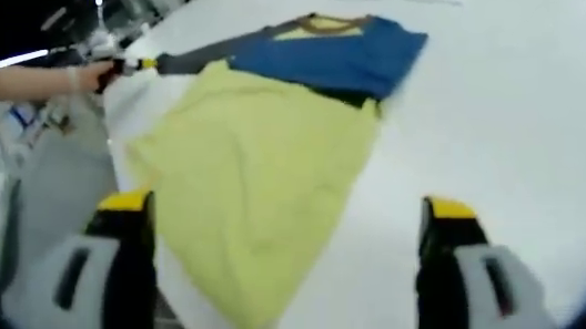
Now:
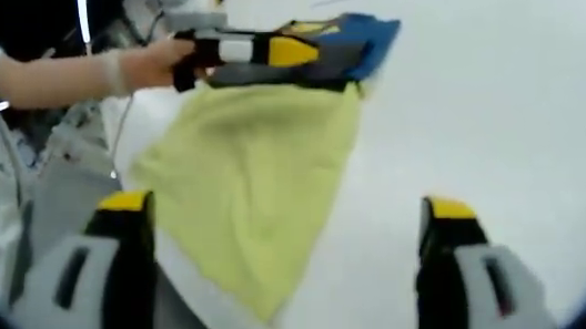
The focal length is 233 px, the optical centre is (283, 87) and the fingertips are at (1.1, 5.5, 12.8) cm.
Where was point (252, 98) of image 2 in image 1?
[261, 94]
